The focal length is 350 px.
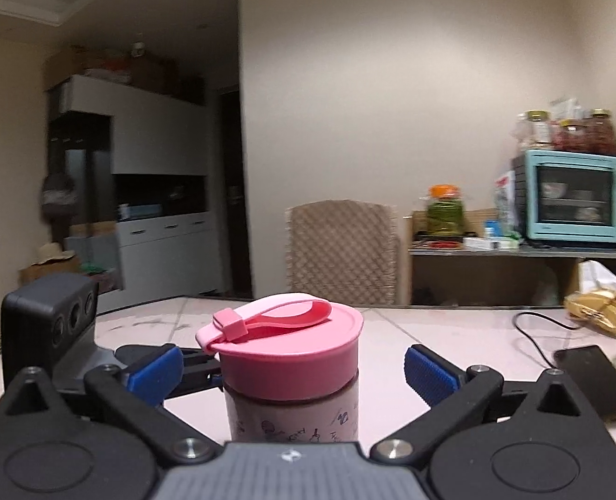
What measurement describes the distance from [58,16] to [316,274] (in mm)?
2380

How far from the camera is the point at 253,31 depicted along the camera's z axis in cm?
143.7

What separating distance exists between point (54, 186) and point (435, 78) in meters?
2.308

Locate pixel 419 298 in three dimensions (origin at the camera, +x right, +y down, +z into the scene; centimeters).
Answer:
(39.9, 16.9, 119.0)

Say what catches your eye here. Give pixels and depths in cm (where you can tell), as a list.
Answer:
- phone (599, 381)
- cap (287, 348): 16.4 cm
- chair (343, 255): 129.3 cm

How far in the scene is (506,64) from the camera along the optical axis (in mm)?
1084

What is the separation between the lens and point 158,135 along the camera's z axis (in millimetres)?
2508

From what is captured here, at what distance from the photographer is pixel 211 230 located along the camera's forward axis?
3.180 metres

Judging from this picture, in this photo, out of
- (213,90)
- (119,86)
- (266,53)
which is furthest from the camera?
(213,90)

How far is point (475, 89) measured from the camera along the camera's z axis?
1152mm

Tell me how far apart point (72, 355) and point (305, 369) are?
0.131 meters

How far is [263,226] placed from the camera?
1562mm

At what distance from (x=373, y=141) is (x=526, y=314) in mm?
983

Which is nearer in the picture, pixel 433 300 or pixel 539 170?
pixel 539 170

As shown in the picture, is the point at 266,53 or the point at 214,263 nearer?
the point at 266,53

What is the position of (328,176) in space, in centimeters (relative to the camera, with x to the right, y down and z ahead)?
(8.7, -30.6, 142.0)

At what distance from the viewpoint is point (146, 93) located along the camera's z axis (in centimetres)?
232.1

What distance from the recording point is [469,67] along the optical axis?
1145 mm
